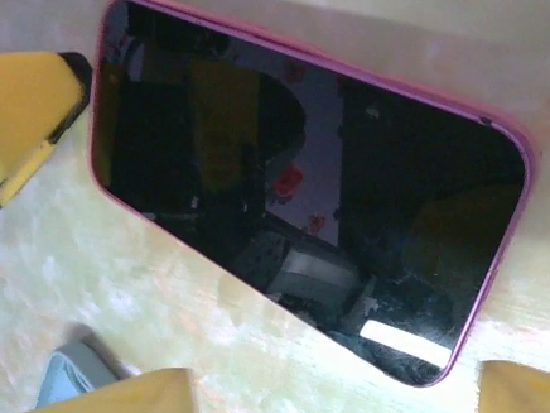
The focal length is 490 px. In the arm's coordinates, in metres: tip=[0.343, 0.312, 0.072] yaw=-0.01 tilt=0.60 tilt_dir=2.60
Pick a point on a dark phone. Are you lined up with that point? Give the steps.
Dark phone: at (304, 188)
Going straight down, the gripper lands at: (417, 310)
Gap right in the picture ~ -0.034 m
Gap up in the picture ~ 0.032 m
Picture right, in the arm's axes = (cos(yaw), sin(yaw)) = (cos(-0.01), sin(-0.01)) = (1.000, -0.010)
Picture up, in the arm's axes = (-sin(yaw), cos(yaw)) = (0.010, 1.000)
Move = gap right * picture right + gap up * picture up = -0.034 * (1.000, -0.010) + 0.032 * (0.010, 1.000) = (-0.034, 0.032) m
Target = tip + move = (0.343, 0.312) + (-0.034, 0.032) = (0.309, 0.344) m
Distance to move = sqrt((-0.034)**2 + 0.032**2) = 0.047 m
Lined up (within 0.02 m)? 0.047 >= 0.02, so no
